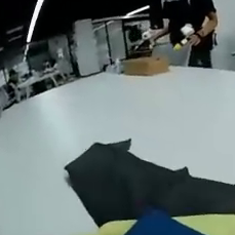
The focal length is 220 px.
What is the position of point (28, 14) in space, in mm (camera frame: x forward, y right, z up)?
(4522, -2268, 2553)

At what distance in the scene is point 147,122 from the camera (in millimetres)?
526

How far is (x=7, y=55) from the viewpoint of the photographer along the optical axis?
5146 mm

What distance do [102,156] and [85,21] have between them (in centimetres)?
592.8

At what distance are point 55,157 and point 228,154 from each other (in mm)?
354

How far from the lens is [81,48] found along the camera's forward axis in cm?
569.2

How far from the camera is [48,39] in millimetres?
5342

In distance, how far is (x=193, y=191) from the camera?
0.845ft

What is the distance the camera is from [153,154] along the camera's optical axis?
1.238 feet

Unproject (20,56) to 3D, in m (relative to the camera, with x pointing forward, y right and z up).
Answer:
(5.285, -2.629, 1.705)

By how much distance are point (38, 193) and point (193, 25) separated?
4.522 feet

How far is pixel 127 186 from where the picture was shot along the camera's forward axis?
0.285 meters

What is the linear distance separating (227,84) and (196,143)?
49.0cm

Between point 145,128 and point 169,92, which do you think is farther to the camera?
point 169,92

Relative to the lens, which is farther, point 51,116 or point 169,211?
point 51,116

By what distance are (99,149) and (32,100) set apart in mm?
1203

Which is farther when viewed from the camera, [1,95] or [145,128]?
[1,95]

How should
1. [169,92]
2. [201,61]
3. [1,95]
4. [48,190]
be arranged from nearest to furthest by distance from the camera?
[48,190] → [169,92] → [201,61] → [1,95]

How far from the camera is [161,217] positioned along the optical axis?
0.218 m

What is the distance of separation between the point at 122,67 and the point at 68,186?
1169mm

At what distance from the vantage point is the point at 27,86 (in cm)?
488.0

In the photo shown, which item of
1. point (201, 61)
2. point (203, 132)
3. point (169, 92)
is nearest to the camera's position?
point (203, 132)

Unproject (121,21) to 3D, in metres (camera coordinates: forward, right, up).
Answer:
(5.915, -0.041, 2.778)
